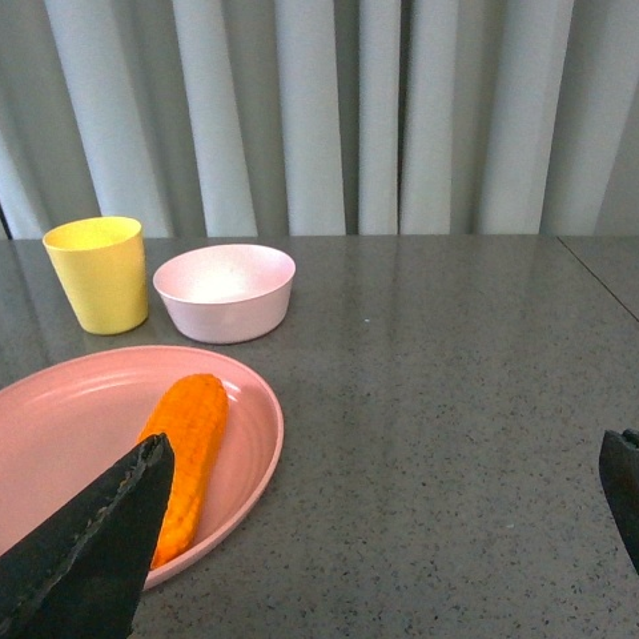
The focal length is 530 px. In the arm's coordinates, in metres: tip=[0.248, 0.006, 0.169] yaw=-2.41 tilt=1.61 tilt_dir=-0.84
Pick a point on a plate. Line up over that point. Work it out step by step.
Plate: at (41, 438)
Spot straight below the gripper: below the picture
Gap right in the picture ≈ -0.195 m
Gap up in the picture ≈ 0.182 m
Picture right, in the arm's axes = (cos(yaw), sin(yaw)) = (cos(-2.41), sin(-2.41)) = (-0.744, -0.668)
Picture up, in the arm's axes = (-sin(yaw), cos(yaw)) = (0.668, -0.744)
Move = gap right * picture right + gap up * picture up = -0.195 * (-0.744, -0.668) + 0.182 * (0.668, -0.744) = (0.267, -0.005) m
New position = tip + move = (0.248, 0.006) + (0.267, -0.005) = (0.515, 0.001) m
Length of the move = sqrt(0.267^2 + (-0.005)^2) = 0.267 m
Already lined up (within 0.02 m)? 0.267 >= 0.02, so no
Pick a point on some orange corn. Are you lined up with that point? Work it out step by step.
Orange corn: at (189, 413)
Spot straight below the gripper: below the picture
Gap right in the picture ≈ -0.093 m
Gap up in the picture ≈ 0.166 m
Picture right, in the arm's axes = (cos(yaw), sin(yaw)) = (cos(-2.41), sin(-2.41)) = (-0.744, -0.668)
Picture up, in the arm's axes = (-sin(yaw), cos(yaw)) = (0.668, -0.744)
Move = gap right * picture right + gap up * picture up = -0.093 * (-0.744, -0.668) + 0.166 * (0.668, -0.744) = (0.180, -0.061) m
New position = tip + move = (0.248, 0.006) + (0.180, -0.061) = (0.428, -0.055) m
Length of the move = sqrt(0.180^2 + (-0.061)^2) = 0.190 m
Lined up (within 0.02 m)? 0.190 >= 0.02, so no
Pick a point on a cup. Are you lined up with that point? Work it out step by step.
Cup: at (95, 252)
Spot straight below the gripper: below the picture
Gap right in the picture ≈ -0.190 m
Gap up in the picture ≈ 0.303 m
Picture right, in the arm's axes = (cos(yaw), sin(yaw)) = (cos(-2.41), sin(-2.41)) = (-0.744, -0.668)
Picture up, in the arm's axes = (-sin(yaw), cos(yaw)) = (0.668, -0.744)
Move = gap right * picture right + gap up * picture up = -0.190 * (-0.744, -0.668) + 0.303 * (0.668, -0.744) = (0.344, -0.099) m
New position = tip + move = (0.248, 0.006) + (0.344, -0.099) = (0.592, -0.093) m
Length of the move = sqrt(0.344^2 + (-0.099)^2) = 0.358 m
Lined up (within 0.02 m)? 0.358 >= 0.02, so no
